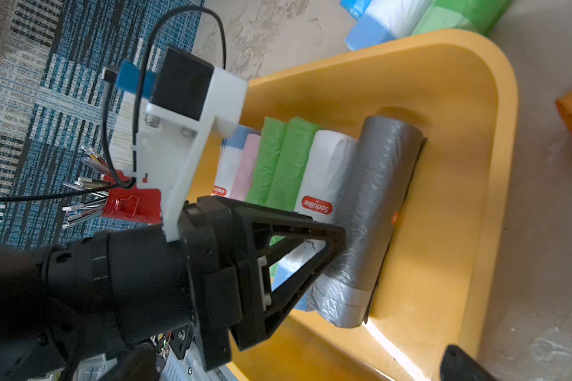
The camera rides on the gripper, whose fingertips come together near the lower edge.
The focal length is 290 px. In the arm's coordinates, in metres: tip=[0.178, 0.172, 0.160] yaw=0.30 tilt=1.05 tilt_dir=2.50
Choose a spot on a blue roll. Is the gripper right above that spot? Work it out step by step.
Blue roll: pixel (353, 6)
Spot straight below the gripper: (459, 330)
Gap right in the picture: about -0.038 m
Gap up in the picture: about 0.262 m
Picture right, in the arm's axes = (cos(yaw), sin(yaw)) = (cos(0.30), sin(0.30)) = (0.955, 0.296)
Picture up, in the arm's axes = (-sin(yaw), cos(yaw)) = (-0.296, 0.955)
Move = gap right * picture right + gap up * picture up = -0.038 * (0.955, 0.296) + 0.262 * (-0.296, 0.955) = (-0.114, 0.239) m
Target = tip + move = (0.178, 0.172) + (-0.114, 0.239) = (0.064, 0.411) m
Distance to move = sqrt((-0.114)^2 + 0.239^2) = 0.265 m
Lined up (within 0.02 m)? 0.265 >= 0.02, so no
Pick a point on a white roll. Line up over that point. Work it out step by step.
White roll: pixel (399, 4)
Spot straight below the gripper: (459, 330)
Gap right in the picture: about 0.003 m
Gap up in the picture: about 0.233 m
Picture right, in the arm's axes = (cos(yaw), sin(yaw)) = (cos(0.30), sin(0.30)) = (0.955, 0.296)
Picture up, in the arm's axes = (-sin(yaw), cos(yaw)) = (-0.296, 0.955)
Move = gap right * picture right + gap up * picture up = 0.003 * (0.955, 0.296) + 0.233 * (-0.296, 0.955) = (-0.066, 0.223) m
Target = tip + move = (0.178, 0.172) + (-0.066, 0.223) = (0.112, 0.395) m
Distance to move = sqrt((-0.066)^2 + 0.223^2) = 0.233 m
Lined up already (within 0.02 m)? 0.233 >= 0.02, so no
